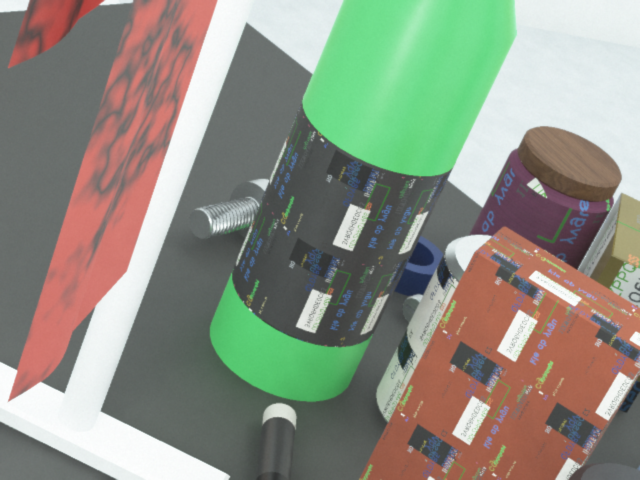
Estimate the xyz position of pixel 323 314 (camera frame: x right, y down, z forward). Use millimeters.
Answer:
(2, 40, 799)

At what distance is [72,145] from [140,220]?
1.415ft

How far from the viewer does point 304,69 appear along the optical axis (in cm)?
120.0

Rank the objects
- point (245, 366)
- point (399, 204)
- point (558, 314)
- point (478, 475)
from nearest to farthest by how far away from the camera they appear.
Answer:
point (558, 314) → point (478, 475) → point (399, 204) → point (245, 366)

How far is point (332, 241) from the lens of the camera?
776 millimetres

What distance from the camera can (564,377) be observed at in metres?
0.669

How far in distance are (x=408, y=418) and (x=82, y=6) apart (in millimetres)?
314

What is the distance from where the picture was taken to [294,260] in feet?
2.586

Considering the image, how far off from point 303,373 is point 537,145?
242 mm

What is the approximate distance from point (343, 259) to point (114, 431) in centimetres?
14.9

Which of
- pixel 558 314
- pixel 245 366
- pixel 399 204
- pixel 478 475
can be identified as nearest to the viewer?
pixel 558 314

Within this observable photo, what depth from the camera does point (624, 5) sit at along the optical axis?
405.6 centimetres

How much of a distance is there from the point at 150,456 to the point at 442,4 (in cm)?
26.2

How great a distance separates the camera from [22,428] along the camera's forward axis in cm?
72.5

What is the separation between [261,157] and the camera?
1051mm

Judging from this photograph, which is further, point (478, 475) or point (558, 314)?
point (478, 475)

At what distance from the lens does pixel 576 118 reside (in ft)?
11.711

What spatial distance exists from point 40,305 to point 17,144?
1.632 ft

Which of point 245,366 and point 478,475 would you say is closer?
point 478,475

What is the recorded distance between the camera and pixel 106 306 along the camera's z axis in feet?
2.259

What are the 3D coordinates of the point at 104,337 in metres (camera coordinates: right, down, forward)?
(-0.101, 0.046, 0.696)

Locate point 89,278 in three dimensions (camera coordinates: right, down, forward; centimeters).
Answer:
(-7.9, 1.3, 51.0)

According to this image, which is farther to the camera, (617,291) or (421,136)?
(617,291)
